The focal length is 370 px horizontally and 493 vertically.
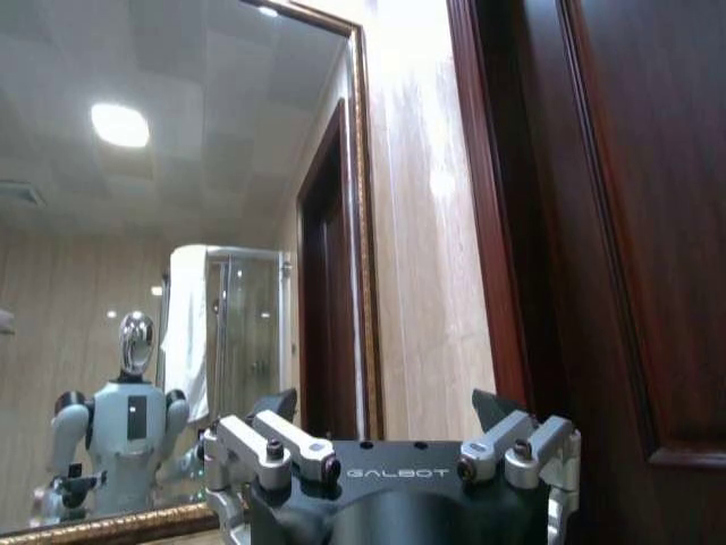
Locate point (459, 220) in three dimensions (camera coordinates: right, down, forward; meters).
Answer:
(0.213, -0.092, 0.849)

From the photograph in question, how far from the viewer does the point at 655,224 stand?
1.859ft

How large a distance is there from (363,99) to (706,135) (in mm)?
933

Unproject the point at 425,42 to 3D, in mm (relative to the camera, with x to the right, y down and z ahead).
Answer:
(167, -492, 1049)

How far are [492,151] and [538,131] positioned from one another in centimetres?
11.3

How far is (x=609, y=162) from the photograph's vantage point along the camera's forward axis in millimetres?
637

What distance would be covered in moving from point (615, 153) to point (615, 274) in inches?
6.09

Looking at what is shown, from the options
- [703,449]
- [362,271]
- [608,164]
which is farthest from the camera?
[362,271]

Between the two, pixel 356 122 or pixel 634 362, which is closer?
pixel 634 362

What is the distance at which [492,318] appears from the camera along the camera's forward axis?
69.9 cm

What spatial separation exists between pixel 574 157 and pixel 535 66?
19.9 cm

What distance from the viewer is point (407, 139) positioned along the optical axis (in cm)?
109.7

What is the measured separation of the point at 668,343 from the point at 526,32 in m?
0.567

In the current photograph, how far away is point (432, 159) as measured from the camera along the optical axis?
972 millimetres

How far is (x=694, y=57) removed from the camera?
0.539 meters

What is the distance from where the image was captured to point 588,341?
0.644 m

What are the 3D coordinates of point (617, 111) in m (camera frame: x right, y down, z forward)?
(0.429, -0.208, 0.632)

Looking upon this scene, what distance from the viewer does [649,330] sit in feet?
1.843

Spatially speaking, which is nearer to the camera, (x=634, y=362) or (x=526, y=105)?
(x=634, y=362)

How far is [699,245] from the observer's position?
0.515 m

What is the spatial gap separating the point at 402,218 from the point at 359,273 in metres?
0.187

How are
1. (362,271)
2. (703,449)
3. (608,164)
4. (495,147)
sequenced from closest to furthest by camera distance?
(703,449)
(608,164)
(495,147)
(362,271)

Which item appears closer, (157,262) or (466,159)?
(157,262)
